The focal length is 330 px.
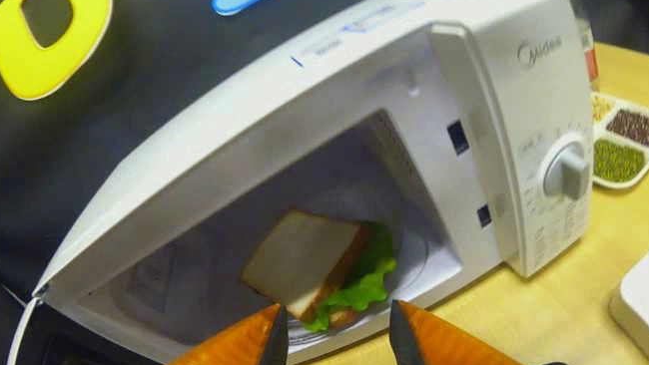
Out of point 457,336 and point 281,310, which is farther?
point 281,310

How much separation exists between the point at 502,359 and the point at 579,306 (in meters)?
0.192

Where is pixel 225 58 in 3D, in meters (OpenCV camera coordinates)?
(-0.156, -0.219, 0.448)

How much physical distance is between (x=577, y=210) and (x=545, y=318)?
0.353 ft

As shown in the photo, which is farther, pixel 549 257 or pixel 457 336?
pixel 549 257

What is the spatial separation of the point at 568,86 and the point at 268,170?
0.168 metres

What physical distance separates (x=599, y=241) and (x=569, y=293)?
6.6cm

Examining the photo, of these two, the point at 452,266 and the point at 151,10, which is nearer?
the point at 452,266

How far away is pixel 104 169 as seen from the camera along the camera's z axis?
0.455 metres

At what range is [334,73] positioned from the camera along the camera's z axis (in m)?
0.128

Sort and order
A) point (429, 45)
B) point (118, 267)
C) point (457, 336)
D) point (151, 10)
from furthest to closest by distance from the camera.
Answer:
1. point (151, 10)
2. point (118, 267)
3. point (429, 45)
4. point (457, 336)

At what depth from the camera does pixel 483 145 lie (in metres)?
0.156

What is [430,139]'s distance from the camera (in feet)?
0.518

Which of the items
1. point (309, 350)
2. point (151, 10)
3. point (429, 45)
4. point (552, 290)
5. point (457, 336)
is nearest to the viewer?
point (457, 336)

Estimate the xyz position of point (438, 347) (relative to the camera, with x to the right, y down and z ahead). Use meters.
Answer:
(0.042, 0.070, 0.099)

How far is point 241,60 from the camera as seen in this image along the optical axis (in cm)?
45.7

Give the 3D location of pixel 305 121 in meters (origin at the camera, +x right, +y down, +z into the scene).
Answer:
(-0.008, -0.030, 0.136)

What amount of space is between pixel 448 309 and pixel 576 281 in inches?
4.99

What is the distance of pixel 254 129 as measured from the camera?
0.435ft

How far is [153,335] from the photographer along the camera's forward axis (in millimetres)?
214

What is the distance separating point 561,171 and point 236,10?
488 millimetres

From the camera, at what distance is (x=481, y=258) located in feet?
0.778

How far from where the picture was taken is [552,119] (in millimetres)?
137
